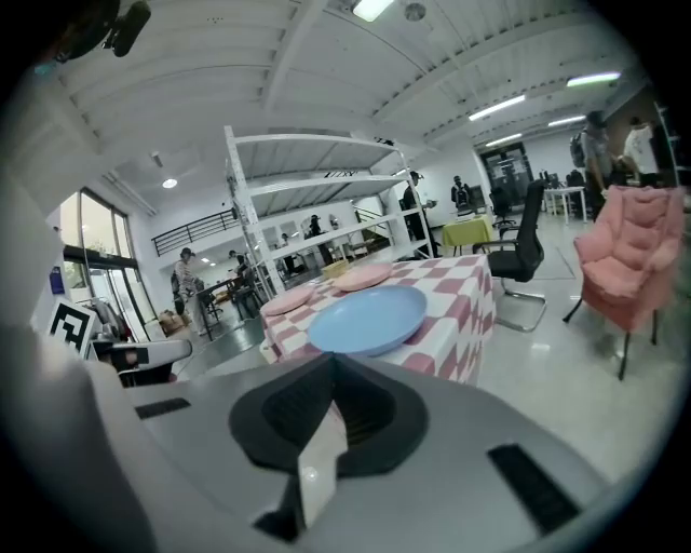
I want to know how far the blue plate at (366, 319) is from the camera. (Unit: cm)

33.7 centimeters.

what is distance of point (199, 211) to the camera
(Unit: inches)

171.0 inches.

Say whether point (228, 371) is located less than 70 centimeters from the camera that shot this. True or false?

False.

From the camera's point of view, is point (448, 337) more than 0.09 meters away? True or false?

True.

